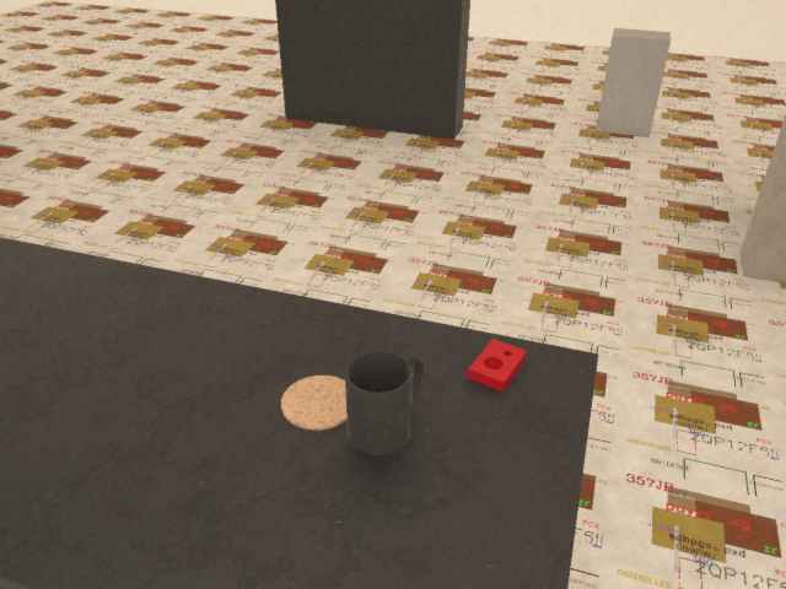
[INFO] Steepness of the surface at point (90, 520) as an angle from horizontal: 0 degrees
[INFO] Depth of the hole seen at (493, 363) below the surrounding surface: 1.3 cm
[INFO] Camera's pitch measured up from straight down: 56 degrees
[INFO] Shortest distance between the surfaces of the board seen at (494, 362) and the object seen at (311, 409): 14.1 cm
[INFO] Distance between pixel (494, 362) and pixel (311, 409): 23.8 cm
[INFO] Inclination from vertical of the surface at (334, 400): 90 degrees
